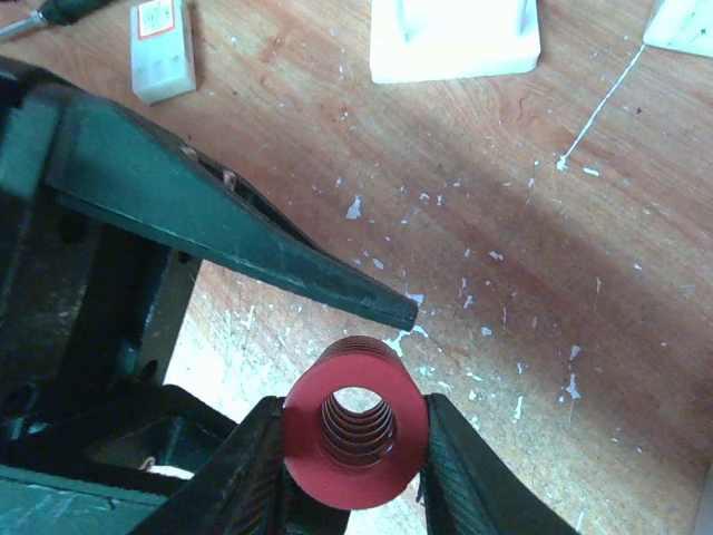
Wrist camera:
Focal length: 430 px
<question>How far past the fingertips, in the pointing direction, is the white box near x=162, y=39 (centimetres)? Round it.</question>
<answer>33 centimetres.</answer>
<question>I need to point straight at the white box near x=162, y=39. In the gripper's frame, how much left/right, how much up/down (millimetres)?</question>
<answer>168 millimetres to the left, then 80 millimetres up.</answer>
